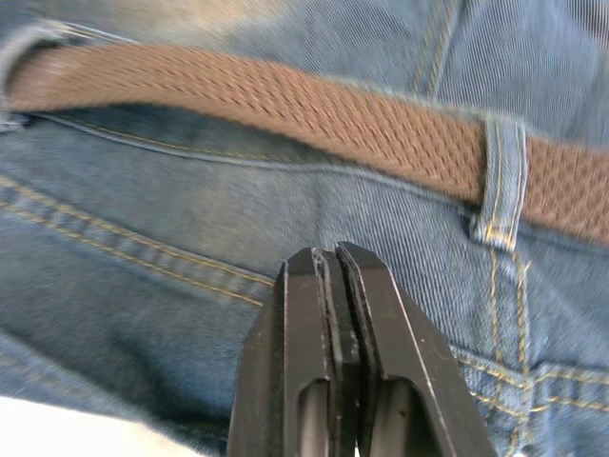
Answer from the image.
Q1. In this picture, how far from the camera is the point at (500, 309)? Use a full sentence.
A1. The point at (500, 309) has a depth from the camera of 9.7 cm.

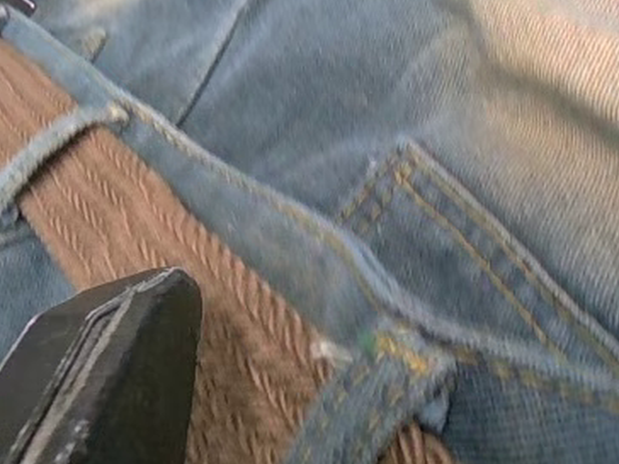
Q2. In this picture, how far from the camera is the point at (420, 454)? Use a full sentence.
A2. The point at (420, 454) has a depth from the camera of 7.9 cm.

